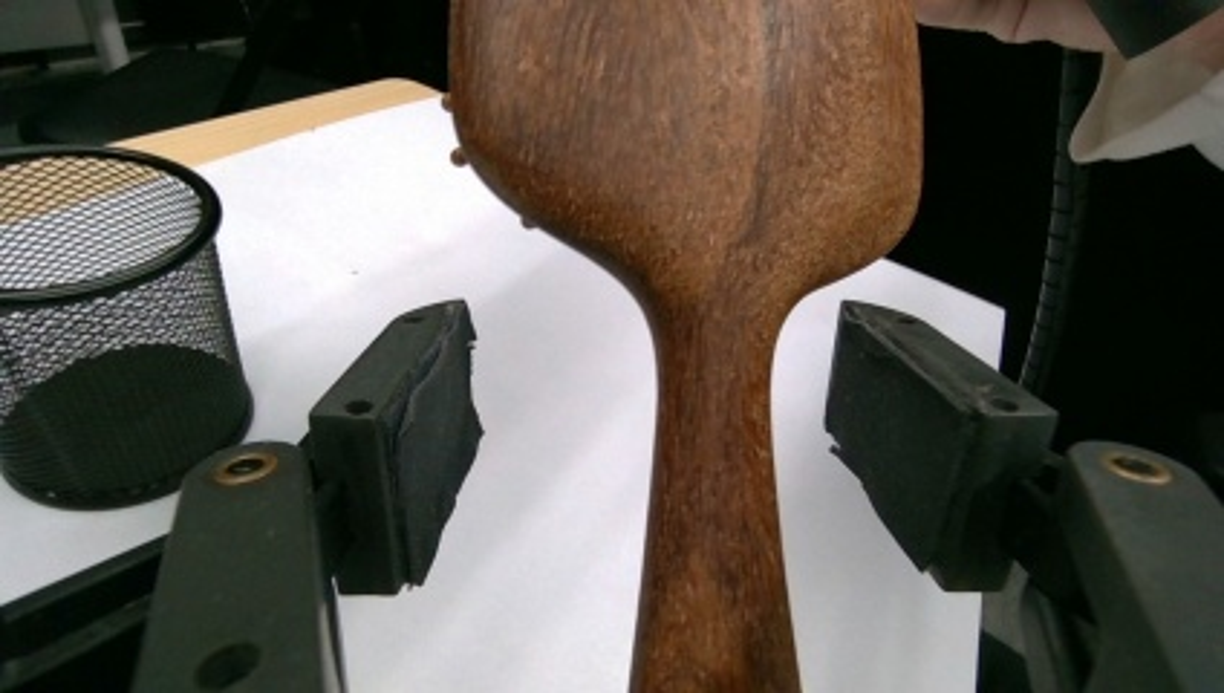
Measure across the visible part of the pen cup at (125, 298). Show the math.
Physical size ≈ 12.7 cm
Endpoints: (125, 151), (125, 503)
Apparent size = 503 - 151 = 352 px
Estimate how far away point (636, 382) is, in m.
0.33
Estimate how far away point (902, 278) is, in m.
0.48
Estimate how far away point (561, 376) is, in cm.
32.5
